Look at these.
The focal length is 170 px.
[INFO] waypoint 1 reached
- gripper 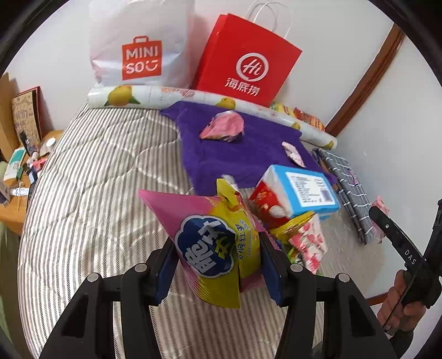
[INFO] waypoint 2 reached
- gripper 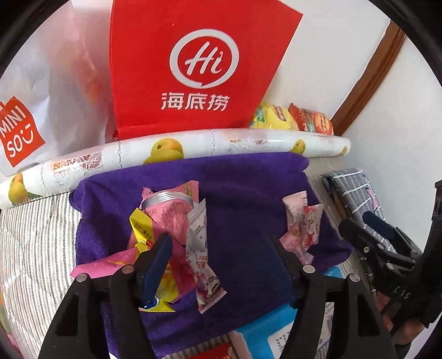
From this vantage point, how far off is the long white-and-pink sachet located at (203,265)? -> 12.5 centimeters
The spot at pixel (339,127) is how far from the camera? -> 50.0 centimeters
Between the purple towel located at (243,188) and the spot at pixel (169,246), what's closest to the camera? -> the spot at pixel (169,246)
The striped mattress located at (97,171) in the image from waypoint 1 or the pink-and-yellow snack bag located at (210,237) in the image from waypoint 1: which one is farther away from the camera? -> the striped mattress
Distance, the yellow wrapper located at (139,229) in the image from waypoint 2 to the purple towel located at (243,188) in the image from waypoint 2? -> 15.6 centimeters
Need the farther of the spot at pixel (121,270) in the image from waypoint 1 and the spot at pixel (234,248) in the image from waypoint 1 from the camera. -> the spot at pixel (121,270) in the image from waypoint 1
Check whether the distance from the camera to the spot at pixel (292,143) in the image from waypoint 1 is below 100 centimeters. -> yep
